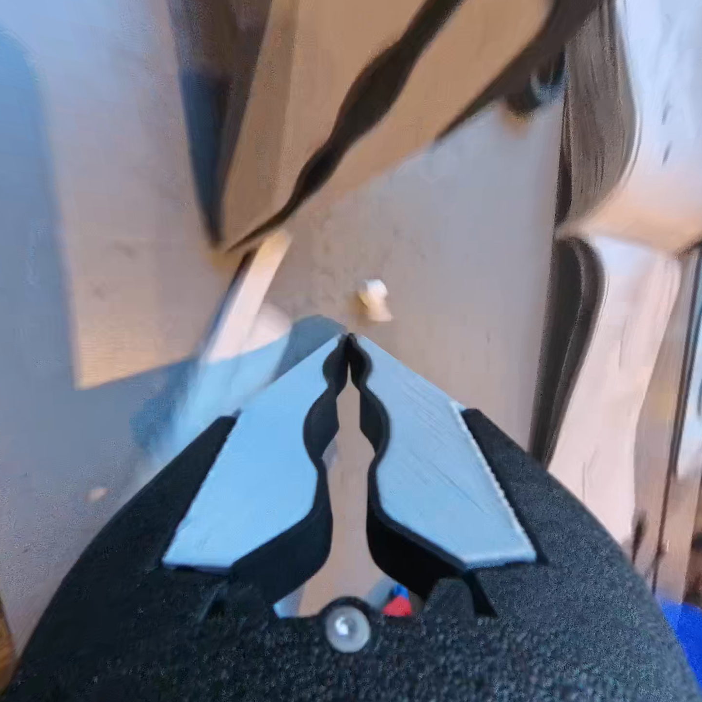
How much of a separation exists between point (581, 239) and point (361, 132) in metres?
0.184

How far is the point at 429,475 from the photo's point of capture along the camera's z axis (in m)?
0.078

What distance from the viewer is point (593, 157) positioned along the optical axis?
224 mm

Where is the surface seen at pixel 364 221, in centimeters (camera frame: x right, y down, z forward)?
(0.6, -5.0, 15.7)

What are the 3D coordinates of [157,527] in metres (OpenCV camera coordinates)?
(-0.034, 0.031, 0.066)

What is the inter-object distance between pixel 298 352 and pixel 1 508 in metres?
0.093

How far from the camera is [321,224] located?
146 millimetres

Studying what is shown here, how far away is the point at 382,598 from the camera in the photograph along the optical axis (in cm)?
17.9

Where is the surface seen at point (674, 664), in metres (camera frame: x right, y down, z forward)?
(0.043, 0.042, 0.049)

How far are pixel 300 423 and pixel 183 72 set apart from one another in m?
0.104

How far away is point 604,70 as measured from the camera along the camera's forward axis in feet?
0.714

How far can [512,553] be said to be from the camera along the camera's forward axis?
0.206 ft

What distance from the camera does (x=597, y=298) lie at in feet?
0.757

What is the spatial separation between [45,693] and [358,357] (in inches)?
3.81

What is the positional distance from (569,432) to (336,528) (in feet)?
0.576

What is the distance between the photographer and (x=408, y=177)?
168mm

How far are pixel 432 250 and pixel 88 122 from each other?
129 millimetres

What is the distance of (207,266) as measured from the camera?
12.3cm
